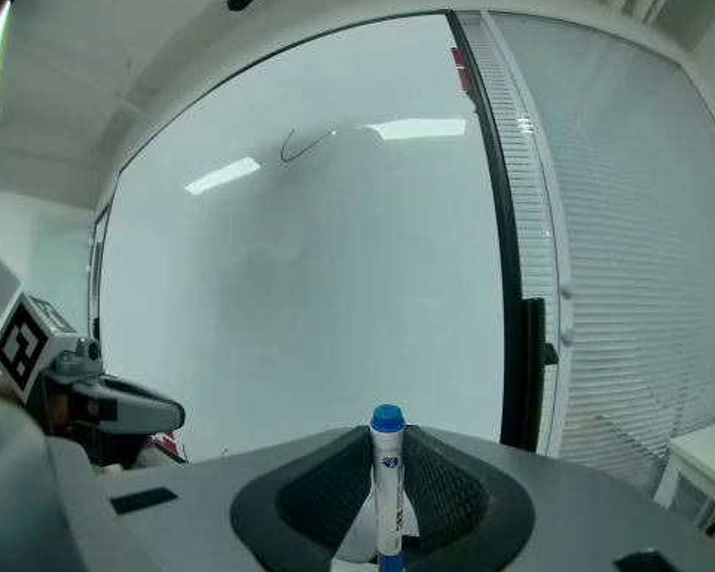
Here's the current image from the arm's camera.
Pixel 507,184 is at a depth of 0.202 m.
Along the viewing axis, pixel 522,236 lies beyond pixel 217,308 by 0.118 m.
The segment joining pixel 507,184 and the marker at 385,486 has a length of 0.286 m.
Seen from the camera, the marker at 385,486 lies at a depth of 0.091 m.
